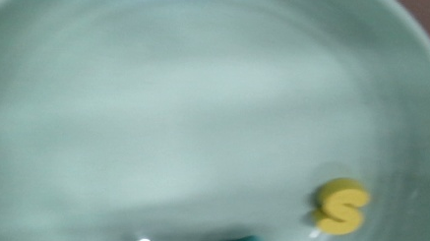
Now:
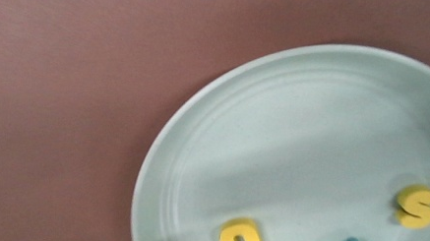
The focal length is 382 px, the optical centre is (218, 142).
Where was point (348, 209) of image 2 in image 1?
[252, 199]
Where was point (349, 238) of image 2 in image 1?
[248, 237]
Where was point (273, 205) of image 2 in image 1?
[148, 181]
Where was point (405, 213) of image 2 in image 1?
[325, 215]
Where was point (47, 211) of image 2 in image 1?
out of view
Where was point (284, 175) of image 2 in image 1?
[169, 142]
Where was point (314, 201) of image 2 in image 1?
[207, 183]
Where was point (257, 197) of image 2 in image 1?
[126, 167]
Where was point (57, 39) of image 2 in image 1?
out of view
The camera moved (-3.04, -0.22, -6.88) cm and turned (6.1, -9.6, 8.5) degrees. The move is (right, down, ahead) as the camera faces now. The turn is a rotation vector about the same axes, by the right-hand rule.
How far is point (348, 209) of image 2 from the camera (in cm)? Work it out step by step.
In image 1: (252, 199)
Lens distortion: small
With the camera's turn undone = (252, 199) rotated by (-6.1, 9.6, -8.5) degrees = (331, 233)
Parallax in y = 233 - 209 = 24 px
Pixels from centre = 233 - 142 = 91 px
Depth = (focal length * move down - pixels from centre * move ahead) / parallax = (382 * (-0.22) - 91 * (-6.88)) / 24 = (-84.04 - (-626.08)) / 24 = 542.04 / 24 = 22.6 cm
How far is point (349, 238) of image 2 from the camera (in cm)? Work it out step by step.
In image 1: (248, 237)
Lens distortion: small
With the camera's turn undone = (248, 237) rotated by (-6.1, 9.6, -8.5) degrees = (334, 274)
Parallax in y = 274 - 238 = 36 px
Pixels from centre = 274 - 142 = 132 px
Depth = (focal length * move down - pixels from centre * move ahead) / parallax = (382 * (-0.22) - 132 * (-6.88)) / 36 = (-84.04 - (-908.16)) / 36 = 824.12 / 36 = 22.9 cm
